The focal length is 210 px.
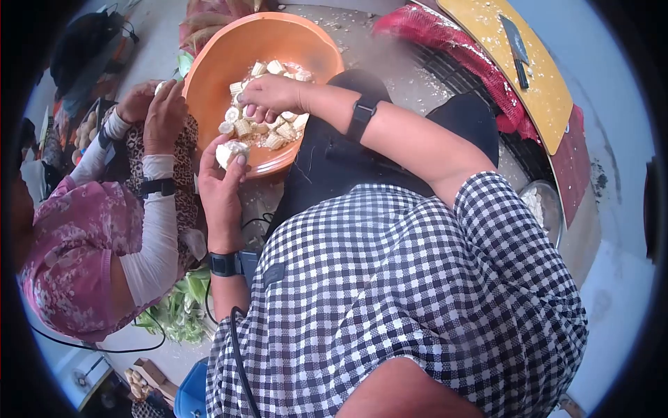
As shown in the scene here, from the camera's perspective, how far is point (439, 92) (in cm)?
62.7

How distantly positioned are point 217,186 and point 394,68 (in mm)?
706

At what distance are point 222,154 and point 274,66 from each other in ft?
1.703

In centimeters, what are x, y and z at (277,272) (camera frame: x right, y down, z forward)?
(-5.9, 6.6, 21.4)

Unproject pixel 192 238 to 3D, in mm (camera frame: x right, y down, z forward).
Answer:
(-334, 66, 421)

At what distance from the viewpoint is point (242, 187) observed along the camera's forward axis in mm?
684

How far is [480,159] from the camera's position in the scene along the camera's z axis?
20.8 cm

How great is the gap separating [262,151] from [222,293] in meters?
0.499

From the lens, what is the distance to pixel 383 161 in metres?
0.304

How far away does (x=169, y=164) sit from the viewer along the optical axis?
0.275 meters

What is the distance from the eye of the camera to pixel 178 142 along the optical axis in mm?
410

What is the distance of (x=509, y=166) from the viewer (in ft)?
2.208

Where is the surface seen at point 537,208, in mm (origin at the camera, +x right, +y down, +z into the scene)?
(863, -7, 589)

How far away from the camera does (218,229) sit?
26.1 centimetres

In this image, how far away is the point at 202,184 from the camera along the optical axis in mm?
257
